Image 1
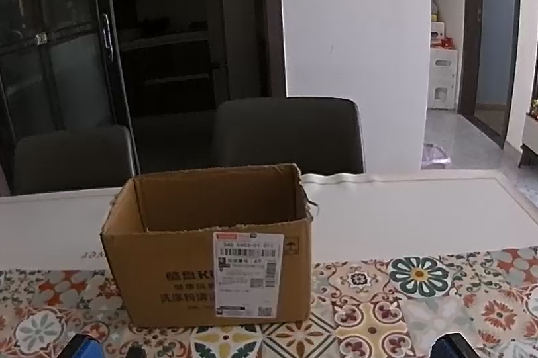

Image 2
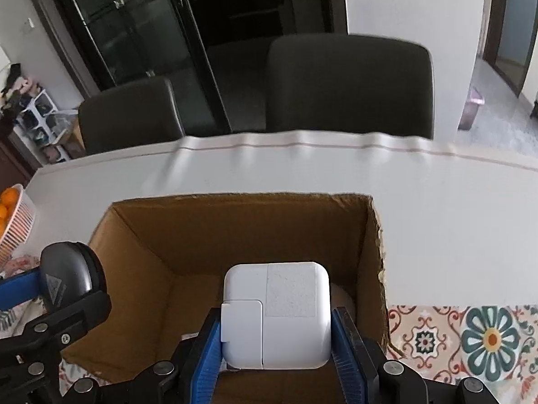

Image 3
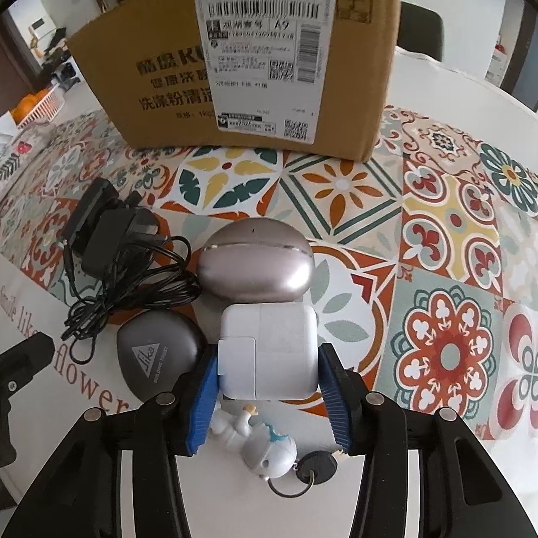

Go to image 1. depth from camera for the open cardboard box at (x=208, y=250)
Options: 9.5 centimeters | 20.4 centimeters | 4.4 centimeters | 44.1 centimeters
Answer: 44.1 centimeters
